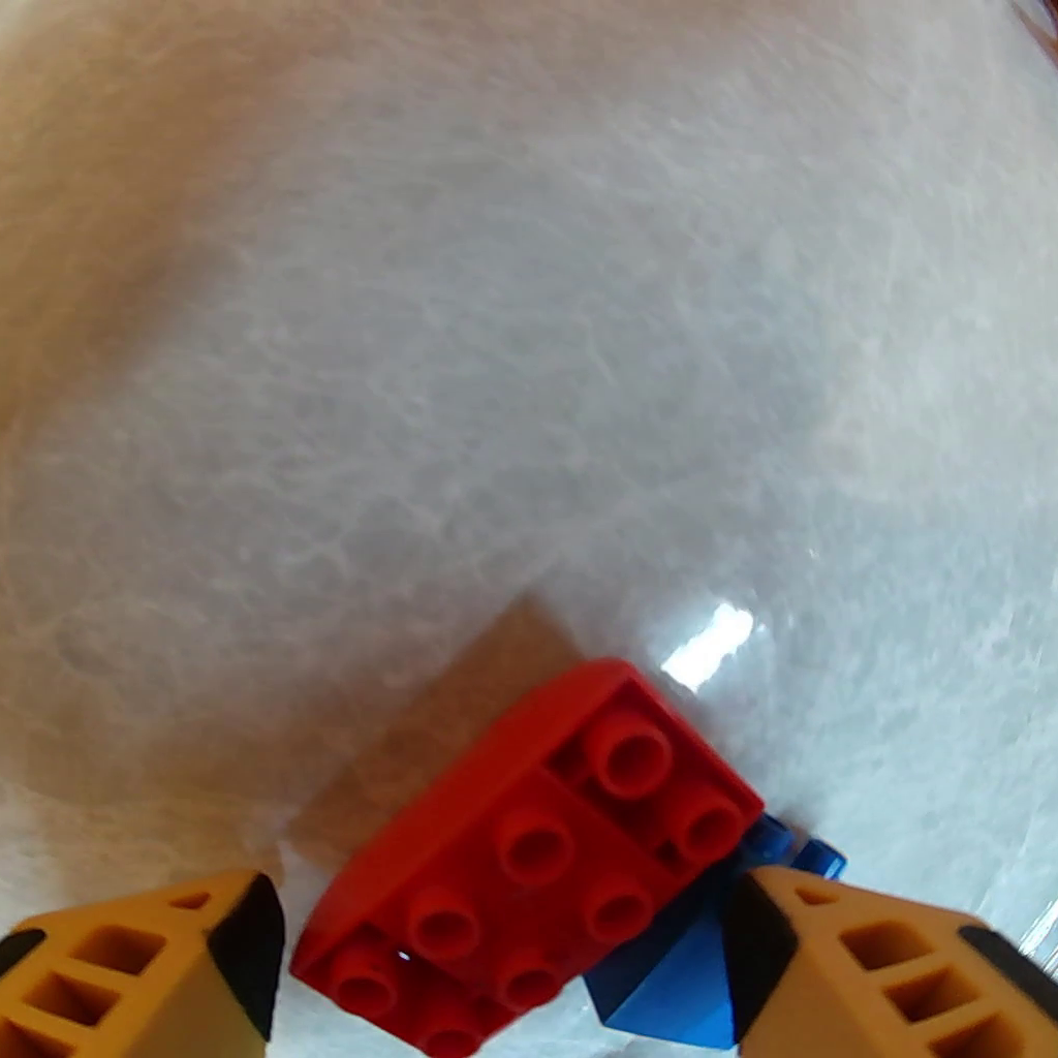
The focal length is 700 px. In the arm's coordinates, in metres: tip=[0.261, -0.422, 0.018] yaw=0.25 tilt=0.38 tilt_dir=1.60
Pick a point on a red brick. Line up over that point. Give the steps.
Red brick: at (539, 838)
Going straight down, the gripper lands at: (449, 873)
Gap right in the picture ≈ 0.010 m
Gap up in the picture ≈ 0.012 m
Picture right, in the arm's axes = (cos(yaw), sin(yaw)) = (cos(0.25), sin(0.25)) = (0.969, 0.247)
Picture up, in the arm's axes = (-sin(yaw), cos(yaw)) = (-0.247, 0.969)
Move = gap right × picture right + gap up × picture up = 0.010 × (0.969, 0.247) + 0.012 × (-0.247, 0.969) = (0.007, 0.014) m
Goal = tip + move = (0.261, -0.422) + (0.007, 0.014) = (0.268, -0.408) m
Length of the move = √(0.007² + 0.014²) = 0.016 m
Lined up before the move (within 0.02 m)? 0.016 < 0.02, so yes
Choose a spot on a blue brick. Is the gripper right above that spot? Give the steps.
Blue brick: at (675, 981)
Going straight down, the gripper lands at: (449, 873)
Gap right in the picture ≈ 0.036 m
Gap up in the picture ≈ -0.022 m
Picture right, in the arm's axes = (cos(yaw), sin(yaw)) = (cos(0.25), sin(0.25)) = (0.969, 0.247)
Picture up, in the arm's axes = (-sin(yaw), cos(yaw)) = (-0.247, 0.969)
Move = gap right × picture right + gap up × picture up = 0.036 × (0.969, 0.247) + (-0.022) × (-0.247, 0.969) = (0.040, -0.012) m
Goal = tip + move = (0.261, -0.422) + (0.040, -0.012) = (0.301, -0.434) m
Length of the move = √(0.040² + (-0.012)²) = 0.042 m
Lined up (within 0.02 m)? 0.042 ≥ 0.02, so no
